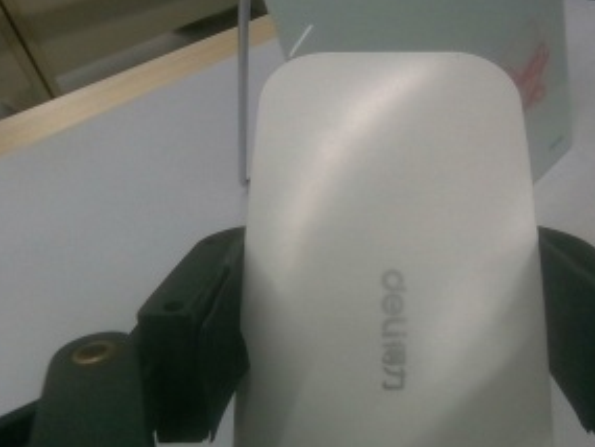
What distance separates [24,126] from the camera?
0.445 metres

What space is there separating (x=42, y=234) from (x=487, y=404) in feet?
1.019

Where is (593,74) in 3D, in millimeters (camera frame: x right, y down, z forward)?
(271, -137, 390)

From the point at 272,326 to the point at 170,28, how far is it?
1602 millimetres

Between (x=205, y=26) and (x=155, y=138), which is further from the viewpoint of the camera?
(x=205, y=26)

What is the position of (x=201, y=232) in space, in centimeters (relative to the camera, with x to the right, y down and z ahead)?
(-6.1, 0.6, 30.0)

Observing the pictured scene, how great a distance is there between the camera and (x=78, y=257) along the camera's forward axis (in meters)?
0.295

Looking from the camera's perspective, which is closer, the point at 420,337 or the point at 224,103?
the point at 420,337

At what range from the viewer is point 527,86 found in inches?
10.59

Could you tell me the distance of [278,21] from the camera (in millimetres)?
169

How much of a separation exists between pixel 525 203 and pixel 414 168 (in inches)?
0.89

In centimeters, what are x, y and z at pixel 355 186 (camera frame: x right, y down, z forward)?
(1.1, -0.7, 8.4)

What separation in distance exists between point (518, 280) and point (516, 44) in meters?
0.228

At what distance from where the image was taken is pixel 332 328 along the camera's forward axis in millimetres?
78

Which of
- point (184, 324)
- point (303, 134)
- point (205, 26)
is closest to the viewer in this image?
point (184, 324)

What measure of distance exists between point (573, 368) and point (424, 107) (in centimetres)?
5.5

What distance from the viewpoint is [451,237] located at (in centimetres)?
8.0

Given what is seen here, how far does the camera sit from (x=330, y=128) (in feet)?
0.286

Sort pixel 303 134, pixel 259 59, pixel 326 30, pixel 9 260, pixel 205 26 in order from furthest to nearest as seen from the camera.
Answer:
pixel 205 26 → pixel 259 59 → pixel 9 260 → pixel 326 30 → pixel 303 134

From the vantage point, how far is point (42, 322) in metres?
0.264

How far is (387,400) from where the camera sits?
0.074 m

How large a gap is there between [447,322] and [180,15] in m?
1.618

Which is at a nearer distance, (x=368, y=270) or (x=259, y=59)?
(x=368, y=270)
